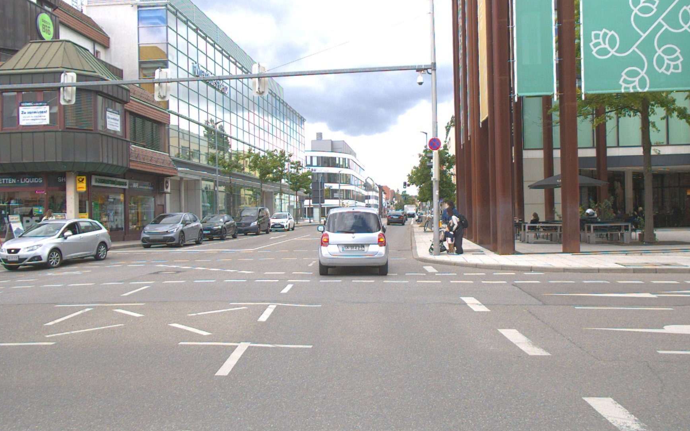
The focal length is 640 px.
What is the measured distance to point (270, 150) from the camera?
61.9 m

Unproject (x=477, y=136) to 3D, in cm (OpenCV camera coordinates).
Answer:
(528, -302, 2555)

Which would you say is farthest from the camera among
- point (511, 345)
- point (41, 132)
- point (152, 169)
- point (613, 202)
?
point (613, 202)

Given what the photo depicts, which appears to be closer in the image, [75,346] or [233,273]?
[75,346]

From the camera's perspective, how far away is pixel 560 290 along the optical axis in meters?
12.0

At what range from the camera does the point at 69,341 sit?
25.5 feet

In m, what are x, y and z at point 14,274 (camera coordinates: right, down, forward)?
(-9.82, 1.68, 19.20)

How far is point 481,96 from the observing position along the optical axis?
82.7ft

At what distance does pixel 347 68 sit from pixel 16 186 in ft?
61.4

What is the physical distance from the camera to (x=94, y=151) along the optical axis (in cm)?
2972

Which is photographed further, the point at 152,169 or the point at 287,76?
the point at 152,169

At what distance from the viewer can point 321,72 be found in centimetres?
2067

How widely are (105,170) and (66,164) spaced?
2.13 meters

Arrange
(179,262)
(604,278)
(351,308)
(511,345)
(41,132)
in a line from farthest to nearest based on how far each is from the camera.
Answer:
(41,132) > (179,262) > (604,278) > (351,308) > (511,345)

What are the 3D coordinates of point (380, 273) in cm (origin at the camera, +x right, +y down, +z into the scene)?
(86, 134, 1557)

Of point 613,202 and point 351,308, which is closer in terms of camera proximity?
point 351,308

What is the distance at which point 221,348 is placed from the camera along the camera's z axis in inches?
280

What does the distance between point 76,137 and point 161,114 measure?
10637 mm

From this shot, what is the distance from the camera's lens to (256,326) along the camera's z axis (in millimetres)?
8397

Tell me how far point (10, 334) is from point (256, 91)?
1383cm

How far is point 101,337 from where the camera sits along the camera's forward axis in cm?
793

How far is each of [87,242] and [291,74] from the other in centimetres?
862

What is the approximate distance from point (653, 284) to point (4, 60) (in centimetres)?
3574
